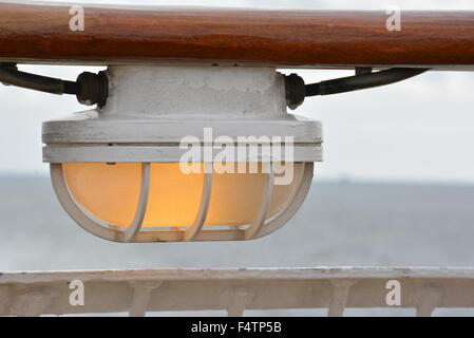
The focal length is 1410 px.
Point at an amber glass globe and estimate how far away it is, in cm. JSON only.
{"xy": [170, 194], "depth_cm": 111.6}
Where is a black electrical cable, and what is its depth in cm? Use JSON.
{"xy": [362, 81], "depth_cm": 112.1}
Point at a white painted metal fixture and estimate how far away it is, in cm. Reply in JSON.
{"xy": [158, 150], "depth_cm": 105.1}
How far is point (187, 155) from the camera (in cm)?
104.6
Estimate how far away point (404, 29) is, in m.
1.031
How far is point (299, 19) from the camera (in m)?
1.022
